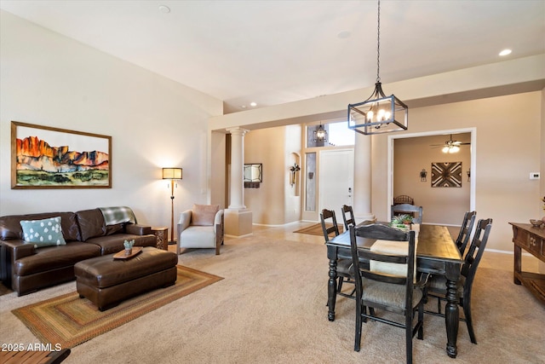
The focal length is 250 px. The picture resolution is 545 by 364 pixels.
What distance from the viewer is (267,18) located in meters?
3.23

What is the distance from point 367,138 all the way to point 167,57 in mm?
4095

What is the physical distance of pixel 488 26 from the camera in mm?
3234

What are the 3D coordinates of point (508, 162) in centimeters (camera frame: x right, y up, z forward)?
(450, 37, 484)

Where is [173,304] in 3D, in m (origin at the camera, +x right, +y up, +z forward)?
(-1.02, -1.27, 2.62)

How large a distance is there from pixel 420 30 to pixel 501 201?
12.4ft

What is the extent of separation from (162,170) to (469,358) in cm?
514

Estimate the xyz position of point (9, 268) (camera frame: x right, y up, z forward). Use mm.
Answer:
(-2977, -984, 2881)

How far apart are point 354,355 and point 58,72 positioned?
16.8 ft

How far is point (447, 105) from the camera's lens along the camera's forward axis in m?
5.43

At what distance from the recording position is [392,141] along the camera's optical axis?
6176mm

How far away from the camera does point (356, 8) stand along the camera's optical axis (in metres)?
3.00

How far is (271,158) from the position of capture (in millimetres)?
7895

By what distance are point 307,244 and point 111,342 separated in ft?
12.8

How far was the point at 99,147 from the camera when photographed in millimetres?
4230

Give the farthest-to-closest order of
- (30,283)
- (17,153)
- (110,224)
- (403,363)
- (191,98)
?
(191,98) > (110,224) > (17,153) > (30,283) > (403,363)

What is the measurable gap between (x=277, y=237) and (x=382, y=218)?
2599mm

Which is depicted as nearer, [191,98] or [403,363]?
[403,363]

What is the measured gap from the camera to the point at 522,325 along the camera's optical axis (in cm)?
229

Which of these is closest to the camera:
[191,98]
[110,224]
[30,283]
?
[30,283]

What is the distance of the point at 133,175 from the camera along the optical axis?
4.71 m

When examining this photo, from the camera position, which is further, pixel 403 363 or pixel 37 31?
pixel 37 31

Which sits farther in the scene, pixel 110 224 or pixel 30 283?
pixel 110 224
